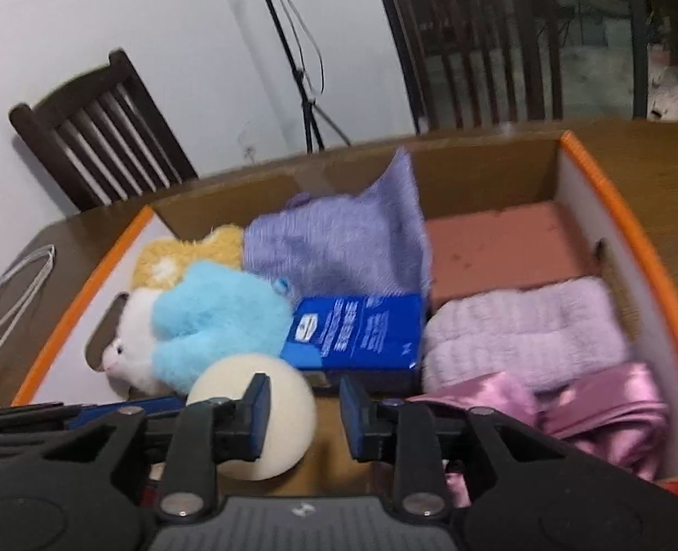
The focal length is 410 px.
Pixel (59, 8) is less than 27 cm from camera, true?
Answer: No.
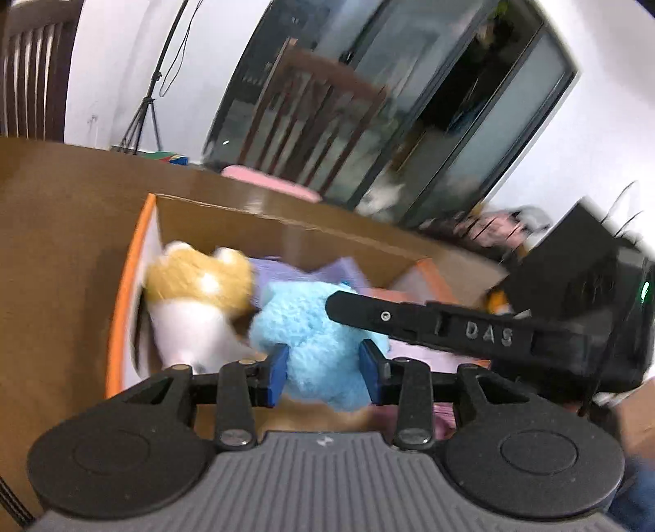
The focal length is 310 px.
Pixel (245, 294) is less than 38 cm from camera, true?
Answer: Yes.
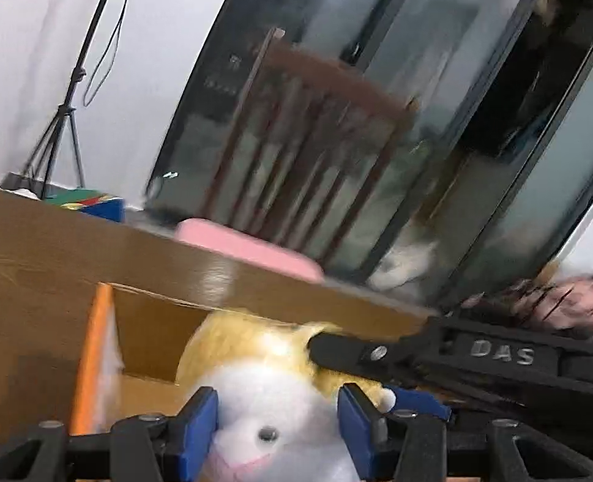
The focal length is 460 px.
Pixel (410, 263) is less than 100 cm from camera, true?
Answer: No.
